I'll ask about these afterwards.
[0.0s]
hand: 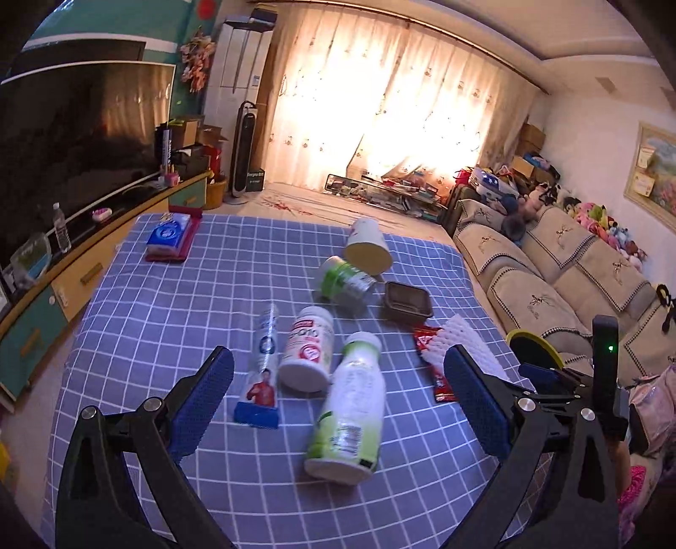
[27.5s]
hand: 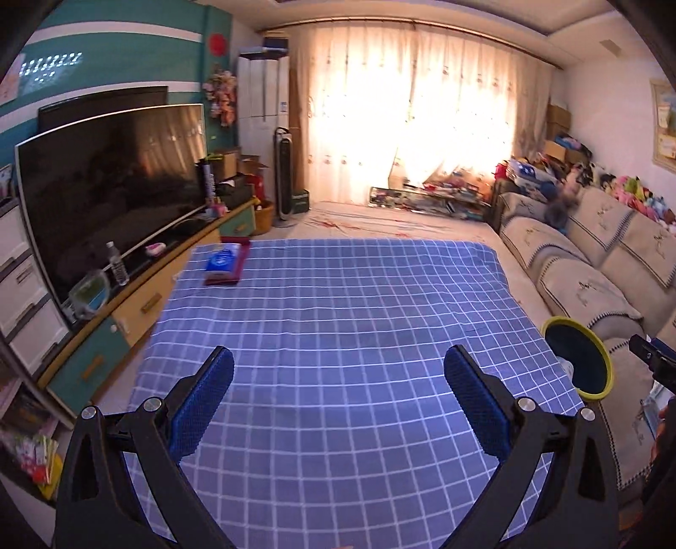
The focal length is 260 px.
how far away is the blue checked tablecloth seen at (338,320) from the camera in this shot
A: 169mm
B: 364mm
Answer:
B
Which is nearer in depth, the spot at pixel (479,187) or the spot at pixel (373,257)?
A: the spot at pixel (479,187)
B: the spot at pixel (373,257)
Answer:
B
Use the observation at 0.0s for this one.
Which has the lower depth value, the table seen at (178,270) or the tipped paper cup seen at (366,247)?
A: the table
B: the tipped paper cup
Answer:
A
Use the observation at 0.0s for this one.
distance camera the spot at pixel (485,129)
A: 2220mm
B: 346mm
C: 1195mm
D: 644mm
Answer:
A
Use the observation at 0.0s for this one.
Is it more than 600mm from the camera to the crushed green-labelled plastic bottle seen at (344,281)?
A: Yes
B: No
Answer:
B
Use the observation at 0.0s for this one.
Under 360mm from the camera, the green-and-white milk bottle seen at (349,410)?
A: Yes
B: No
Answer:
A
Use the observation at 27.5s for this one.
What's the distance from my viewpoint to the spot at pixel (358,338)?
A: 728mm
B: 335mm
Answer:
B
